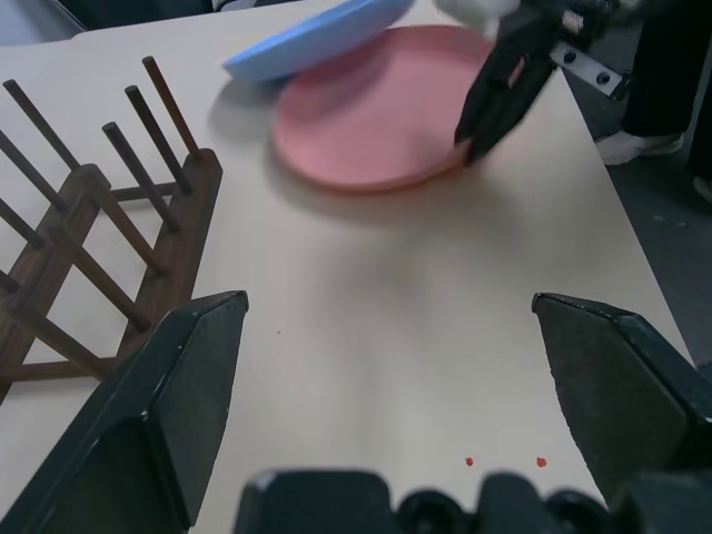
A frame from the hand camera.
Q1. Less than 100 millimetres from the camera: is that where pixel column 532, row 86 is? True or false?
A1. False

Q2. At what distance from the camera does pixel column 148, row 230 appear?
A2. Around 300 millimetres

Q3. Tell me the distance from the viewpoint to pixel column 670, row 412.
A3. Around 62 millimetres

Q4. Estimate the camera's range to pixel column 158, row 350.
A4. Around 69 millimetres

